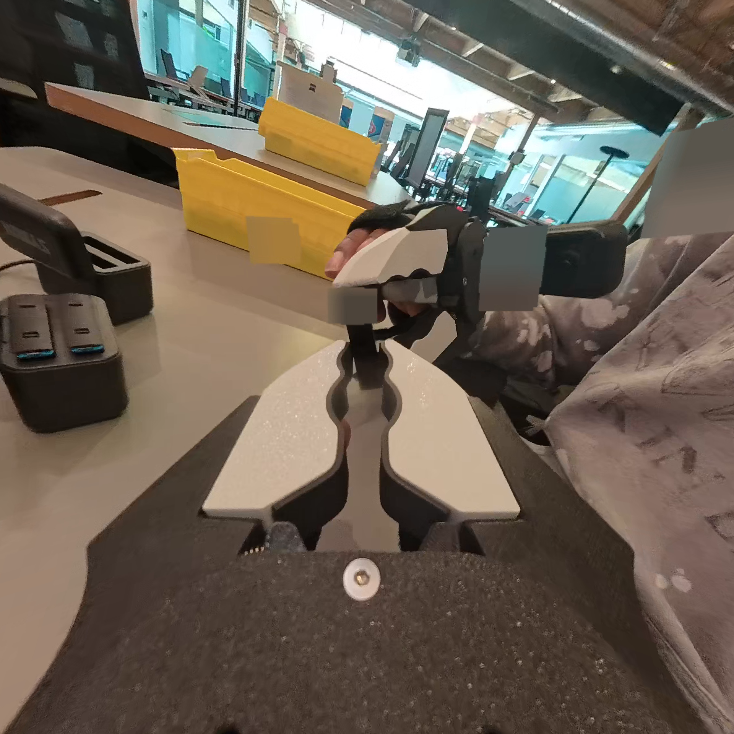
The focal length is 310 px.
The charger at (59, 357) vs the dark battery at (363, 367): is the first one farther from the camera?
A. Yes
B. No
A. Yes
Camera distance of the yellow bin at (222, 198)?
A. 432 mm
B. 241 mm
A. 432 mm
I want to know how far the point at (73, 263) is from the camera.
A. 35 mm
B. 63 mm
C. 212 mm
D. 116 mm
C. 212 mm
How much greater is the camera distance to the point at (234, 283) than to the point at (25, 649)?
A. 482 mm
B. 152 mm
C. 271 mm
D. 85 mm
C. 271 mm
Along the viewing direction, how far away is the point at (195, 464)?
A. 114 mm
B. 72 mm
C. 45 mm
B. 72 mm
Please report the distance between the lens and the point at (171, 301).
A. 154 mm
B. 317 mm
B. 317 mm
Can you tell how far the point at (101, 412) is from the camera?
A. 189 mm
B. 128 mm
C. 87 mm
A. 189 mm
